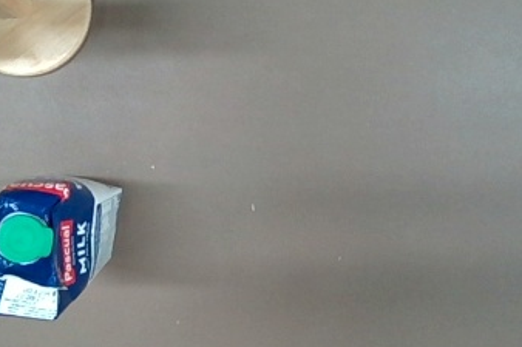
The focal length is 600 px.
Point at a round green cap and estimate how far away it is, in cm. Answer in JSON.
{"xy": [25, 241], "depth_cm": 37.9}
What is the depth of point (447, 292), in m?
0.592
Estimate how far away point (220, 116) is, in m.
0.568
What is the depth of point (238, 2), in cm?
55.5
